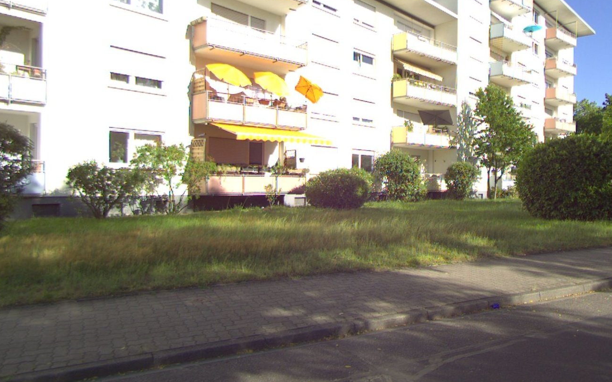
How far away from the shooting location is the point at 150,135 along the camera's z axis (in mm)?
18515

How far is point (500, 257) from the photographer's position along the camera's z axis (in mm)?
8230

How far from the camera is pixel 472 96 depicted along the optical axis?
3248cm

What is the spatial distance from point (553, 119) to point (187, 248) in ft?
142

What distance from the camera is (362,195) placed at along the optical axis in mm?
18704

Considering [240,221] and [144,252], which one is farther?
[240,221]

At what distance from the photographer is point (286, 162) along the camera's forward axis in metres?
20.3

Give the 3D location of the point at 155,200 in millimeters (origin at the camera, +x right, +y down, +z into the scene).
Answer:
(-5671, 346, 18280)

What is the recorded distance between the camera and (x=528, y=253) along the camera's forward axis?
872 centimetres

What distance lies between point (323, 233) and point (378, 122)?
64.1 feet

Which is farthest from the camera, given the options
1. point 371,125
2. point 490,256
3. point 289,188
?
point 371,125

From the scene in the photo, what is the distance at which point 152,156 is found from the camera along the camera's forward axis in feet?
54.8

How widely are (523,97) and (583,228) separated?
3215cm

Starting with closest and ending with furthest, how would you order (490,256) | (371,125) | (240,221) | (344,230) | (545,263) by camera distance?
(545,263)
(490,256)
(344,230)
(240,221)
(371,125)

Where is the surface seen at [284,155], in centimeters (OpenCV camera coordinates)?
(-99, -163, 2250)

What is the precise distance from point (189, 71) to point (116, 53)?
282 centimetres

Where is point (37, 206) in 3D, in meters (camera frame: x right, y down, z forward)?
(-8.49, 0.47, 15.64)

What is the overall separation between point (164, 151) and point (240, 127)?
10.5ft

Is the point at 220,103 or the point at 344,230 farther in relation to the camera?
the point at 220,103

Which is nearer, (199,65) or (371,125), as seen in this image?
(199,65)

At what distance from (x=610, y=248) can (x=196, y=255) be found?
27.3 ft

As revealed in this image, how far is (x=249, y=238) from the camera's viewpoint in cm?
814

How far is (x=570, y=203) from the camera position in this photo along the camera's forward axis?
45.0 feet
